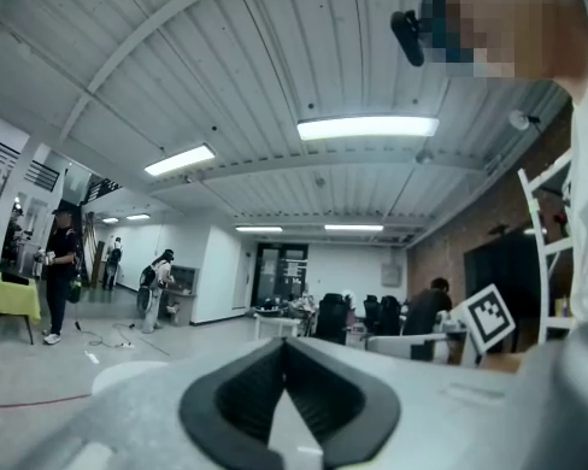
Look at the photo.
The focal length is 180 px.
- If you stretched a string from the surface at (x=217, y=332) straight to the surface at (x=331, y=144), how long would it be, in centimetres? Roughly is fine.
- 422 centimetres
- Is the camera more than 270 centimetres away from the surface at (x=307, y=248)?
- Yes
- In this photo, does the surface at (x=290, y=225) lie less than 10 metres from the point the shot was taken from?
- Yes
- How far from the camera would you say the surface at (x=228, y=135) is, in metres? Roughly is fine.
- 2.22 metres
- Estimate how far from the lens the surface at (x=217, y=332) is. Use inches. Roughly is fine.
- 138 inches
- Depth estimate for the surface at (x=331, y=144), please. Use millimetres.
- 2303 millimetres
